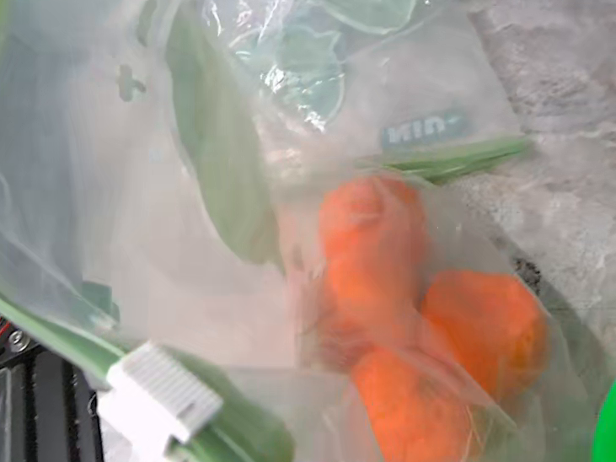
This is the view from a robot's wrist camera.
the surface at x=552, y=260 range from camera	0.372 metres
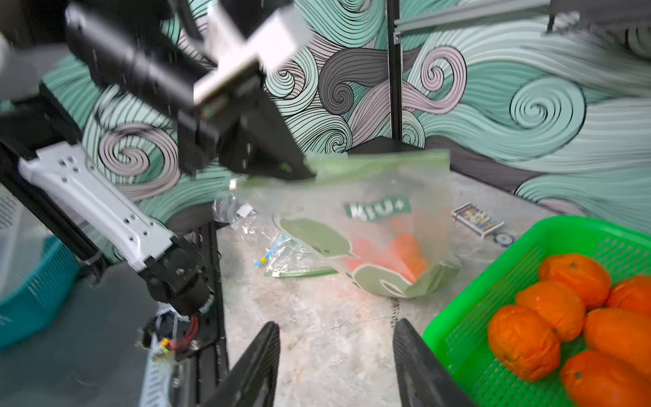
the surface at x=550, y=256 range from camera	0.364 metres
